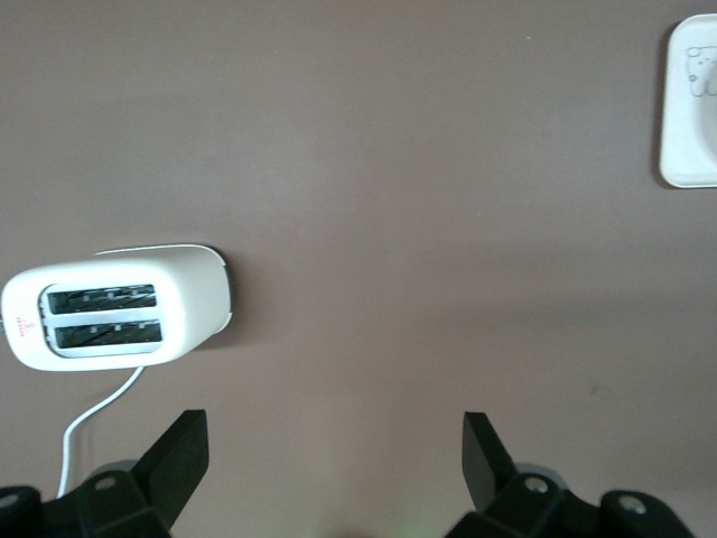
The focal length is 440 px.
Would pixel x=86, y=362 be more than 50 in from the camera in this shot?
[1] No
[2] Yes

[1] No

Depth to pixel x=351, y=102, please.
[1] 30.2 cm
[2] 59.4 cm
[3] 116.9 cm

[2] 59.4 cm

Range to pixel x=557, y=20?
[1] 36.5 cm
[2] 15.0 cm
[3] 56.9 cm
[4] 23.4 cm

[3] 56.9 cm

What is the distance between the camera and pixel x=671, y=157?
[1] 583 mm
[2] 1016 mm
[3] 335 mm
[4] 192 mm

[1] 583 mm

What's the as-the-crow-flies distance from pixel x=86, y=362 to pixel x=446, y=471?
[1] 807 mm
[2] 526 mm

[2] 526 mm

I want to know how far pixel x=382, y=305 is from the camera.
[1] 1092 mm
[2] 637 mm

[2] 637 mm

